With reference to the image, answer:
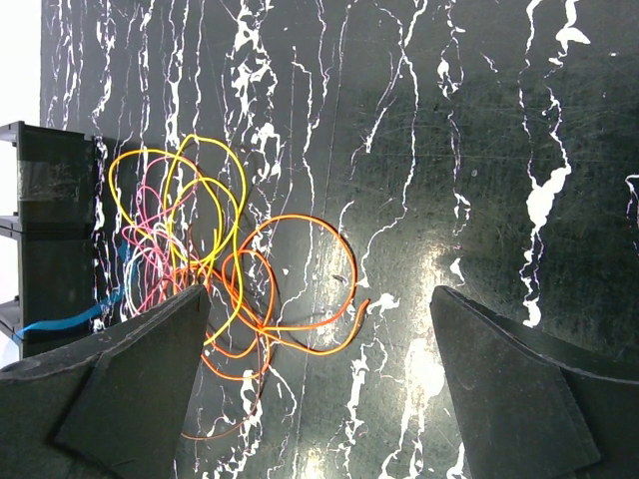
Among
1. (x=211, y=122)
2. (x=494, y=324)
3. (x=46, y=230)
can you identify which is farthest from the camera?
(x=46, y=230)

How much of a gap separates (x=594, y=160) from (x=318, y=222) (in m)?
0.152

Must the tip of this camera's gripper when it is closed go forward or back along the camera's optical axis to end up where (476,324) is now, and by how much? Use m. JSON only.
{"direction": "back", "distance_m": 0.044}

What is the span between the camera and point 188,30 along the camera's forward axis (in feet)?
1.137

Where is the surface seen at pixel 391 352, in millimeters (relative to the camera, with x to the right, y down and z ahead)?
(40, 63, 227)

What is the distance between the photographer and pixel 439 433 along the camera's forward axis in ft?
0.690

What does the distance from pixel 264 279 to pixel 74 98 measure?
0.424 meters

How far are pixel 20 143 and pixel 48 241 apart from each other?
0.109 metres

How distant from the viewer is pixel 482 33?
0.623 feet

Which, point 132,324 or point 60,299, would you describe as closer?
point 132,324

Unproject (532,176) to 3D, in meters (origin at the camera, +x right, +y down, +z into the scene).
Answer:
(0.096, -0.031, 0.178)

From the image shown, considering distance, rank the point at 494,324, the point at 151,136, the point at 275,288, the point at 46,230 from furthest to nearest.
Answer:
1. the point at 46,230
2. the point at 151,136
3. the point at 275,288
4. the point at 494,324

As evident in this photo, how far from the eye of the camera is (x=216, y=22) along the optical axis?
0.320 metres

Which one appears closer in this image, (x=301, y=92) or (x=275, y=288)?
(x=301, y=92)

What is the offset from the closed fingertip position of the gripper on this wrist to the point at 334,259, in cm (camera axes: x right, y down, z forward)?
(0.9, -0.9, 10.2)

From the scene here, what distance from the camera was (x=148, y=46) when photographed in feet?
1.280

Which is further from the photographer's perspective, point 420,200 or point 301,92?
point 301,92

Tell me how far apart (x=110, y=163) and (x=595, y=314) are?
18.94 inches

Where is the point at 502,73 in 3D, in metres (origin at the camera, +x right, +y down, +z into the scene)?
(0.085, -0.081, 0.185)

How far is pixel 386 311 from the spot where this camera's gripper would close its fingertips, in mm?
91

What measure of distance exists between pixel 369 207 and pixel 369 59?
0.087m

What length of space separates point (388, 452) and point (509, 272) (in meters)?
0.129

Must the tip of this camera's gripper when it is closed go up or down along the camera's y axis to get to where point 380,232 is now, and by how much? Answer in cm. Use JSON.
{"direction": "up", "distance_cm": 2.6}

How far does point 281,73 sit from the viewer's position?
0.905 feet

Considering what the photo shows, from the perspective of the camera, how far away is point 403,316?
222mm

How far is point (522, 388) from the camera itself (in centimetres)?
8.1

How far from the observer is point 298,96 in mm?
266
